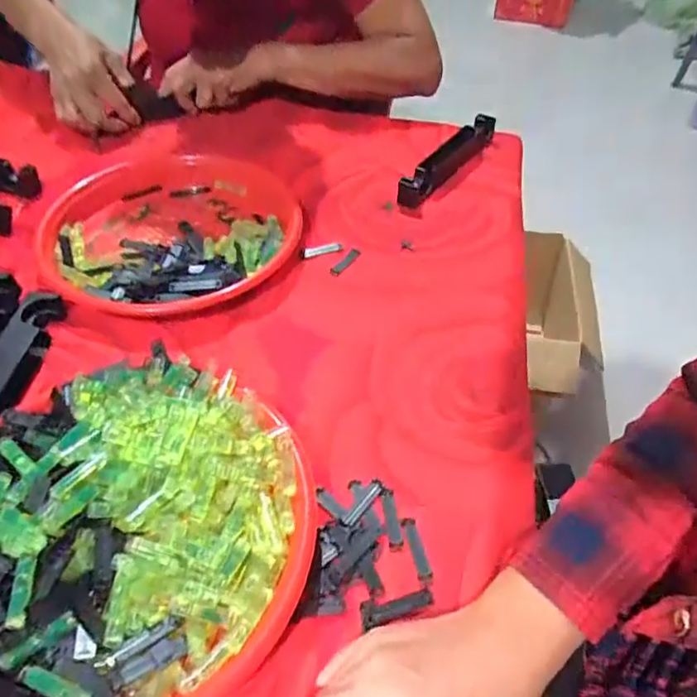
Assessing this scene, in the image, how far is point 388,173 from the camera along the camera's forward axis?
69.1 cm

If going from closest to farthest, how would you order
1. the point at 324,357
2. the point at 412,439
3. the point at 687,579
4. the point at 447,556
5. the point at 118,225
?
the point at 687,579, the point at 447,556, the point at 412,439, the point at 324,357, the point at 118,225

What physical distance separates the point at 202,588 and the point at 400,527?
5.32 inches

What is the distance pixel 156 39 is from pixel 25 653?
32.65 inches

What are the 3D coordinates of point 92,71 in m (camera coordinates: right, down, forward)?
(-0.296, -0.320, 0.670)

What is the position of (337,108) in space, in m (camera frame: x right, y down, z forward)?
(-0.015, -0.329, 0.796)

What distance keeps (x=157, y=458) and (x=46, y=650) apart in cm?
12.1

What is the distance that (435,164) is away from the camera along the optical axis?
0.707 m

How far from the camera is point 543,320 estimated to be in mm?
1256

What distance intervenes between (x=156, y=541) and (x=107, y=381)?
0.131m

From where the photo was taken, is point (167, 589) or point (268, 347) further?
point (268, 347)

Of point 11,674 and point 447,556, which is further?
point 447,556

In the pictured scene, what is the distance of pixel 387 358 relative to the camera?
20.09 inches

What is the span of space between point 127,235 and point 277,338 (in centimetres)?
20.7

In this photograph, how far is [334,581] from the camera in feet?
1.220

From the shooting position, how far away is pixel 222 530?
364 mm

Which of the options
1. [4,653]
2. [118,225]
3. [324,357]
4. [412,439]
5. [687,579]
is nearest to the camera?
[687,579]

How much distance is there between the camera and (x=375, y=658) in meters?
0.306

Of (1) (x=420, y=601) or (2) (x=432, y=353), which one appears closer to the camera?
(1) (x=420, y=601)

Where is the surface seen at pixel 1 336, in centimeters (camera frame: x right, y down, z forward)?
(-29.4, -1.0, 49.2)

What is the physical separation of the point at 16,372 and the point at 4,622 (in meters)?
0.219

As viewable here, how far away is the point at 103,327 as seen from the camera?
51.2 cm

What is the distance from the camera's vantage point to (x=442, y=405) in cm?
47.3
